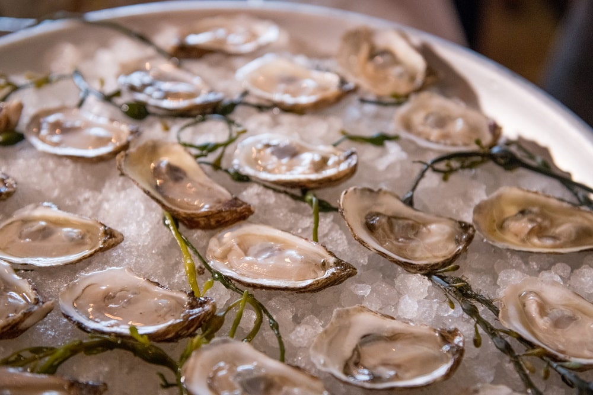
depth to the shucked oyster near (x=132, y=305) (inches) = 13.9
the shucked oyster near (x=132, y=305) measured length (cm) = 8.0
